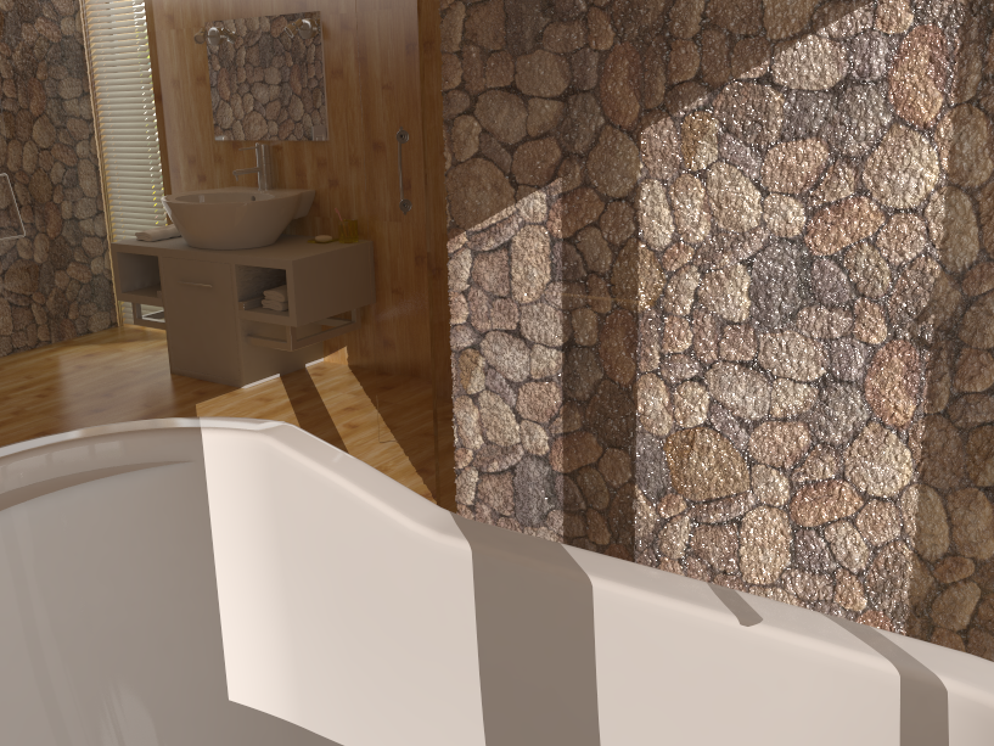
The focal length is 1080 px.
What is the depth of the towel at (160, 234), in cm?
495.8
